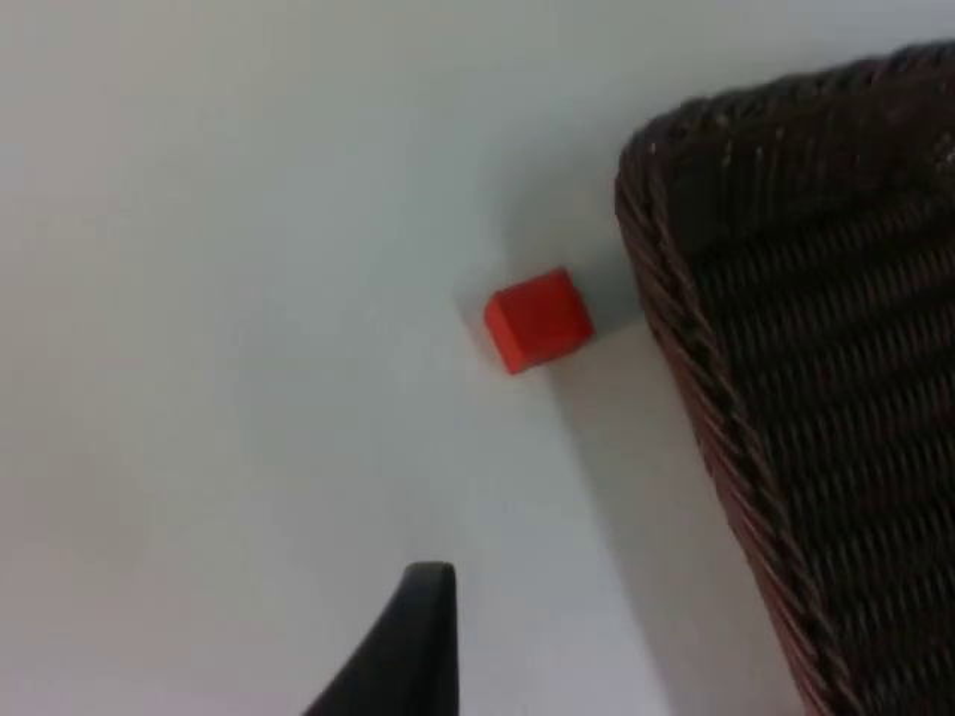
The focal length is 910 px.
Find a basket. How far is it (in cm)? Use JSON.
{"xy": [806, 375], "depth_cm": 34.9}
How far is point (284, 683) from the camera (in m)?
0.31
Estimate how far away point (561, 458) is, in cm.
34.3
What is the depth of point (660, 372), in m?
0.36
